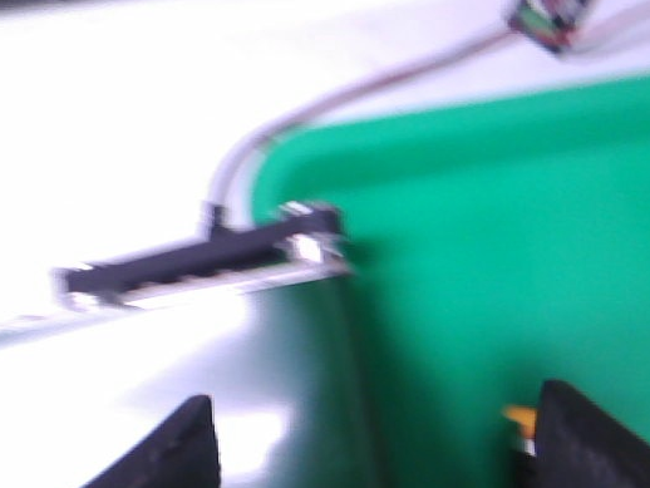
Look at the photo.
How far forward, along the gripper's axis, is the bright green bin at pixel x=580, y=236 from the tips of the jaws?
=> Around 191 millimeters.
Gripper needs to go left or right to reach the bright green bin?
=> Right.
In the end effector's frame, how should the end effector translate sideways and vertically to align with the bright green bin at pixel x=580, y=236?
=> 98 millimeters right, 22 millimeters down.
